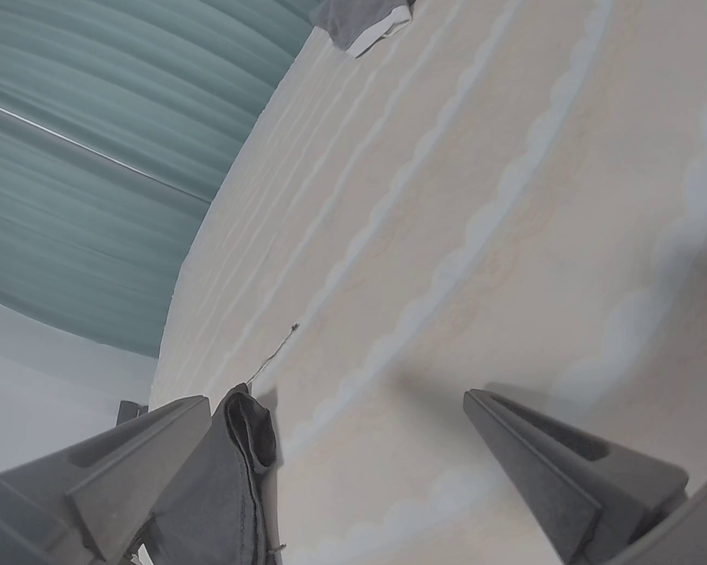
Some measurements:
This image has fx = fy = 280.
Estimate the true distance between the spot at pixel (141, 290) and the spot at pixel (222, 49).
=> 169.9 centimeters.
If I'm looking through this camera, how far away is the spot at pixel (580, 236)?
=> 9.0 centimeters.
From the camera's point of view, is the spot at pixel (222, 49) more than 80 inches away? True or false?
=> False.
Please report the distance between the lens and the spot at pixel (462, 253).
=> 13.1 centimeters.
